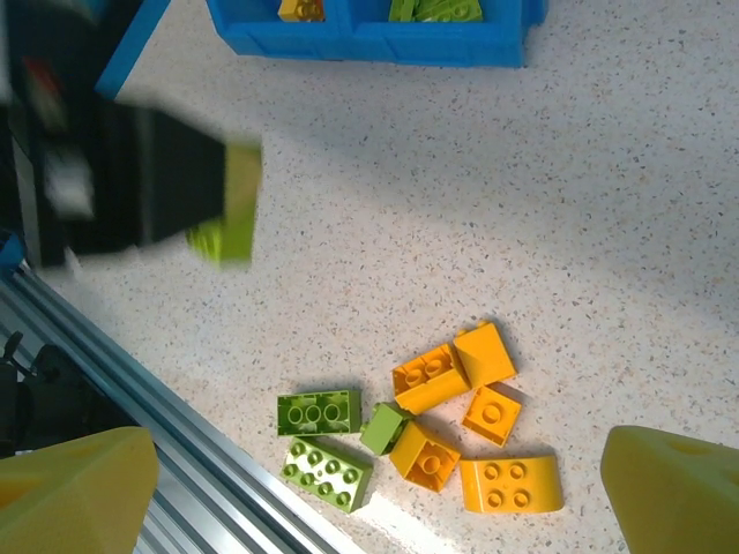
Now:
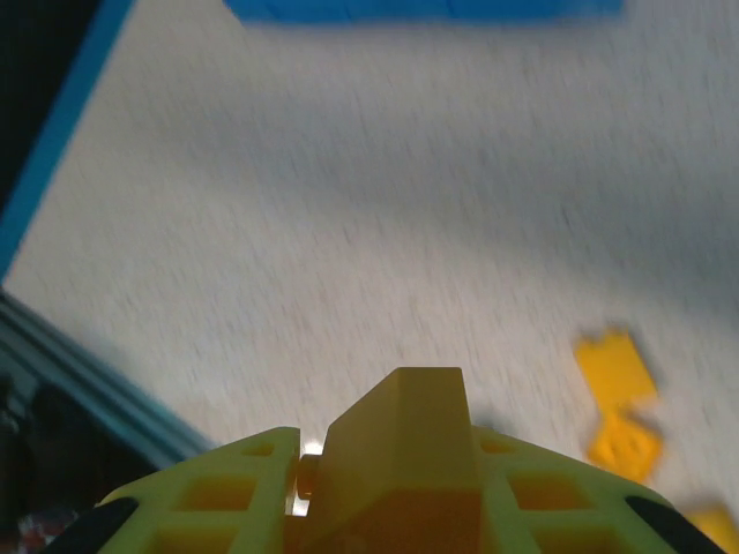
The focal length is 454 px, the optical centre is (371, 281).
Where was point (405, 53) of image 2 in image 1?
[364, 86]
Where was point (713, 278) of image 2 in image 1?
[575, 281]
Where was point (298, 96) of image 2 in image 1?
[277, 116]
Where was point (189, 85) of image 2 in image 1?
[192, 101]
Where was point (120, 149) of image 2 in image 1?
hidden
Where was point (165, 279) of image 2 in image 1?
[154, 261]
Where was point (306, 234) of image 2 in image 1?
[270, 230]
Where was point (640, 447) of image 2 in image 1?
[502, 411]
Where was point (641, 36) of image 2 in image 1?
[544, 85]
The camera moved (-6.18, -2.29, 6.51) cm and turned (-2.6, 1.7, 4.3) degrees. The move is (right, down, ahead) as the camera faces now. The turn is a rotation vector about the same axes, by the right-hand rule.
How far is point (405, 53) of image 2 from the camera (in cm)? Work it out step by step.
Match in image 1: (364, 86)
Lens distortion: small
Without the rotation = (364, 86) rotated by (2.6, -1.7, -4.3) degrees = (335, 62)
Disparity in x = 335 − 405 = -70 px
Pixels from centre = 335 − 371 = -36 px
Depth = (focal length × move right − pixels from centre × move ahead) / disparity = (454 × (-6.18) − (-36) × 6.51) / (-70) = (-2805.72 − (-234.36)) / (-70) = -2571.36 / (-70) = 36.7 cm
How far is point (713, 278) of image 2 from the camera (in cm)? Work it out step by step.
Match in image 1: (575, 281)
Lens distortion: small
Without the rotation = (575, 281) rotated by (2.6, -1.7, -4.3) degrees = (558, 246)
Disparity in x = 558 − 713 = -155 px
Pixels from centre = 558 − 371 = 187 px
Depth = (focal length × move right − pixels from centre × move ahead) / disparity = (454 × (-6.18) − 187 × 6.51) / (-155) = (-2805.72 − 1217.37) / (-155) = -4023.09 / (-155) = 26.0 cm
